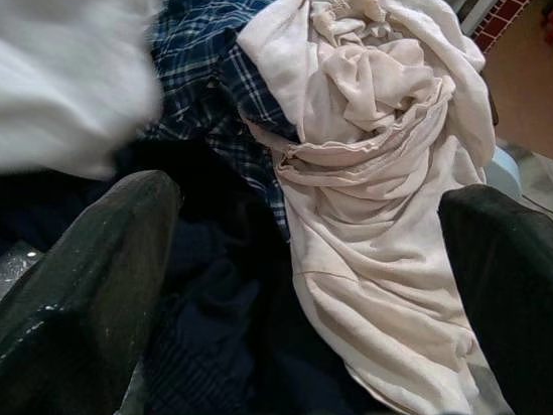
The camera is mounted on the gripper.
Operator: Say how far the spot at [366, 398] is from the spot at [454, 122]. Give it in mm. Reply in plain English.
Robot: About 160 mm.
Operator: Order the spot at [68, 139] and the spot at [366, 398] by distance to the camera: which is closest? Reply in plain English.
Robot: The spot at [68, 139], by the look of it.
Operator: How far are the spot at [417, 198] and the spot at [68, 139] from each other in mm? Reply in plain English.
Robot: Somewhere around 175 mm.
Operator: Next, the distance between the spot at [131, 363] and the spot at [194, 398]. Give it in mm. Reply in plain English.
Robot: Close to 151 mm.
Operator: What's the range from the camera to the spot at [454, 122] in mm? Reply in plain English.
Robot: It's roughly 235 mm from the lens.
